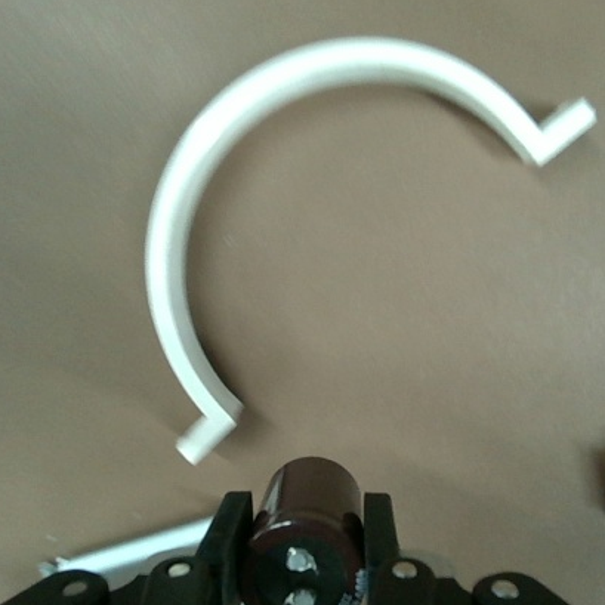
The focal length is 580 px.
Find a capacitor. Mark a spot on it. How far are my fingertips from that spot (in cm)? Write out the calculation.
Where the fingertips would meet: at (305, 547), depth ≈ 16.4 cm
Capacitor: at (302, 545), depth ≈ 13.3 cm
Forward = object depth - fingertip depth = 13.3 - 16.4 = -3.1 cm
Right of the fingertips ≈ 0.1 cm
Down from the fingertips ≈ -1.2 cm
Distance = sqrt(forward^2 + right^2 + down^2) = sqrt((-3.1)^2 + 0.1^2 + (-1.2)^2) = 3.3 cm
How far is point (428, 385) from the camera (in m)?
0.24
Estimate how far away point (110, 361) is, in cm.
23.7
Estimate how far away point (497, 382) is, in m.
0.24
